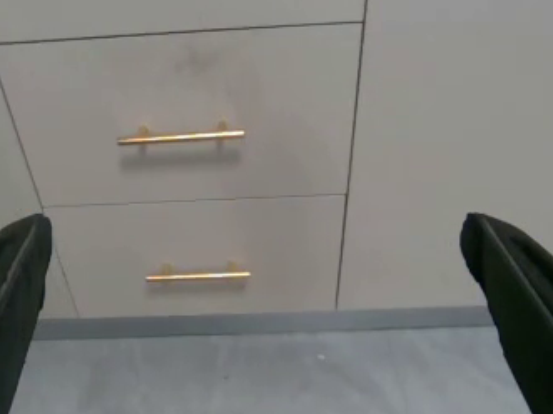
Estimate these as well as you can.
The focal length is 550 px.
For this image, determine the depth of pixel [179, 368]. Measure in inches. 33.8 inches
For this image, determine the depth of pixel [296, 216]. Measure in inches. 31.5 inches
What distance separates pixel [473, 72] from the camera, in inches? 27.0 inches
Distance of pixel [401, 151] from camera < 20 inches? no
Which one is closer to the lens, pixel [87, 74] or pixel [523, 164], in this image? pixel [87, 74]
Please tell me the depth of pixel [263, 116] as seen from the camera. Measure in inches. 27.1 inches
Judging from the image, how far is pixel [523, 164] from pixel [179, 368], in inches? 23.3 inches
